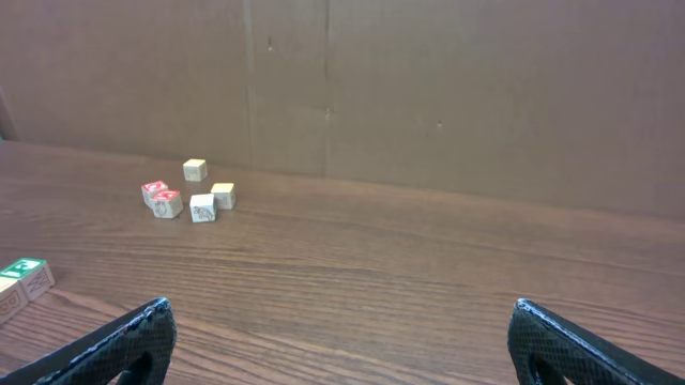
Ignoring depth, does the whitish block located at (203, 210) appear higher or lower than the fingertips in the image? higher
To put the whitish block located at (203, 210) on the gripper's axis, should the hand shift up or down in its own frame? down
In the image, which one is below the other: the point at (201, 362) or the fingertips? the point at (201, 362)
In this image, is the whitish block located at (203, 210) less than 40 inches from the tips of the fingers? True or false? true
